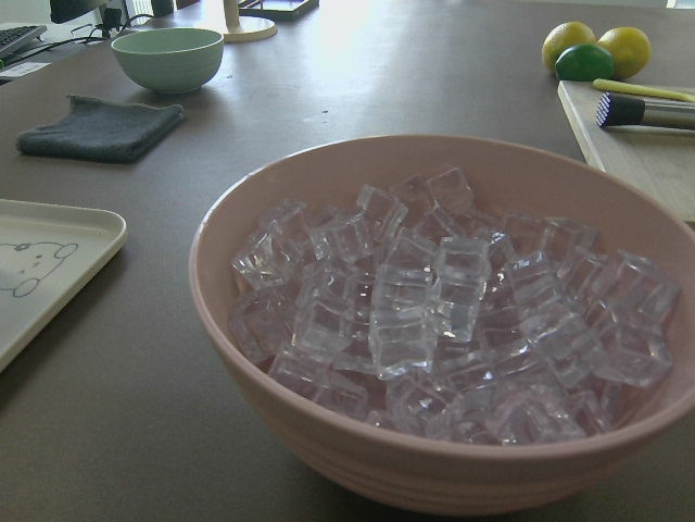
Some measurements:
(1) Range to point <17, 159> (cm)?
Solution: About 48.2 cm from the camera.
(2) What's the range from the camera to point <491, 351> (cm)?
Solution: I'd say 20.7 cm.
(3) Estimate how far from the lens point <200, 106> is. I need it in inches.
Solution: It's 23.4 in away.
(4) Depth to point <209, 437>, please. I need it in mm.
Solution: Depth: 236 mm.
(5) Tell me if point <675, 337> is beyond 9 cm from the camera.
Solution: yes
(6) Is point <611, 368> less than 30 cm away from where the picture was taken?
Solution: yes
